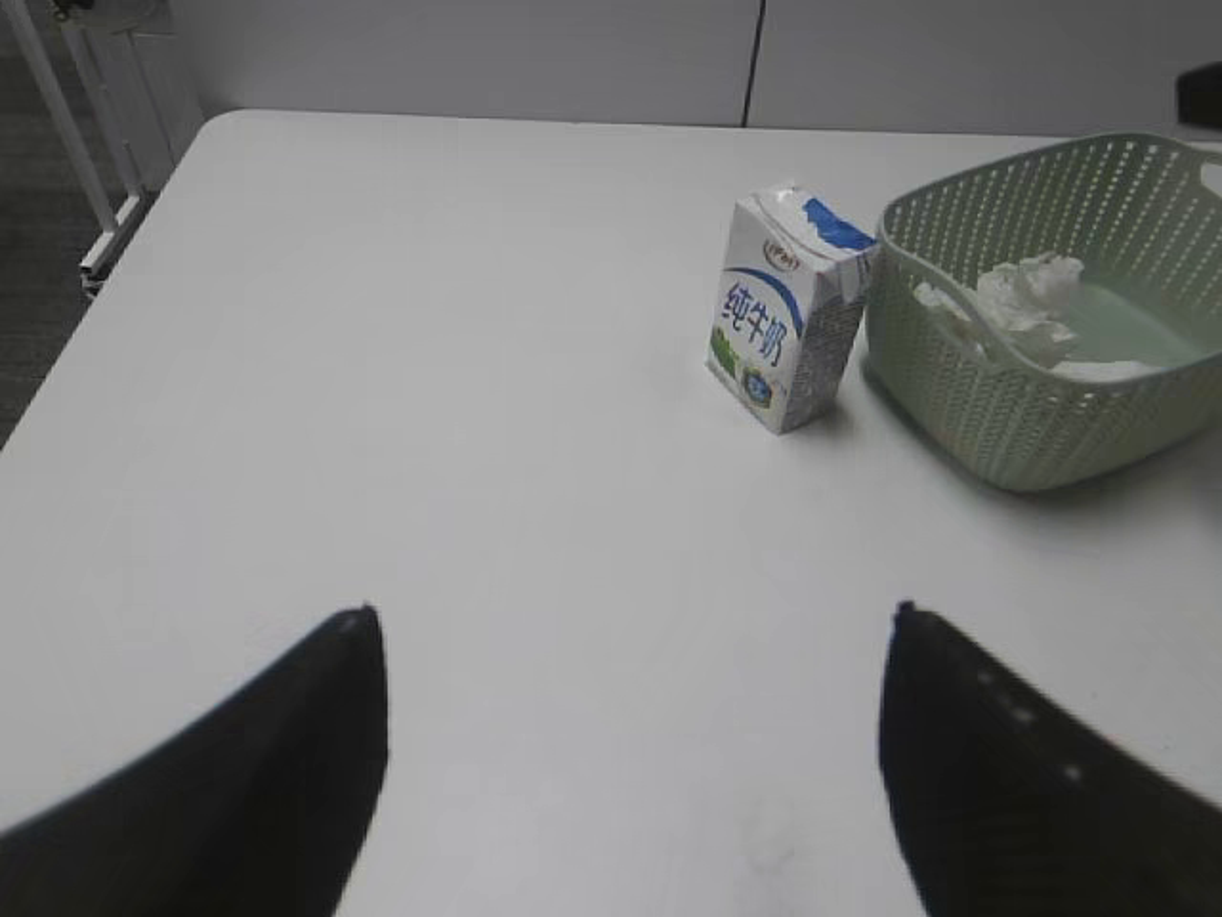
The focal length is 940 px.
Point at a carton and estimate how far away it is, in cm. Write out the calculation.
Pixel: (787, 308)
Edges: (766, 427), (812, 192)
Apparent size = sqrt((812 - 766)**2 + (427 - 192)**2) = 239 px
Real size ~ 11.5 cm
Depth = focal length * real size / apparent size = 940 * 11.5 / 239 = 45.2 cm
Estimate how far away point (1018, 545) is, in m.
0.422
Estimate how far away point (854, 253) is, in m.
0.396
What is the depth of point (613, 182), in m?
0.634
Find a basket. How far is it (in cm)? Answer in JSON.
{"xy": [1041, 327], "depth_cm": 46.3}
